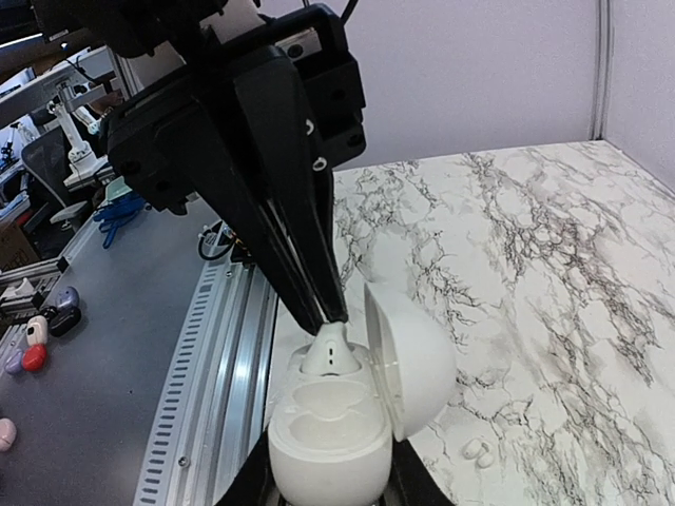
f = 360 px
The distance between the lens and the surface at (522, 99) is 0.665 m.
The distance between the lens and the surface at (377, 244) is 0.500 m.
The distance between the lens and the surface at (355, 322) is 0.396 m.
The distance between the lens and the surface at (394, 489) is 0.065 m.
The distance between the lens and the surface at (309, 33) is 0.120 m.
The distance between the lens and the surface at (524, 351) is 0.318 m.
